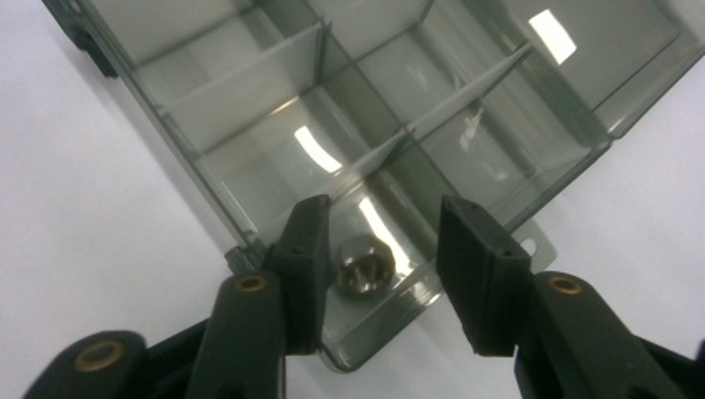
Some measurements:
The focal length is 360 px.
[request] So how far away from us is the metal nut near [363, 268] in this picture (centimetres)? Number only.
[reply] 14.3
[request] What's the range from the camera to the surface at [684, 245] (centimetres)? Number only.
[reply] 17.6
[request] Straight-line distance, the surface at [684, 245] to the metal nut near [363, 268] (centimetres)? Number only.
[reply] 16.3
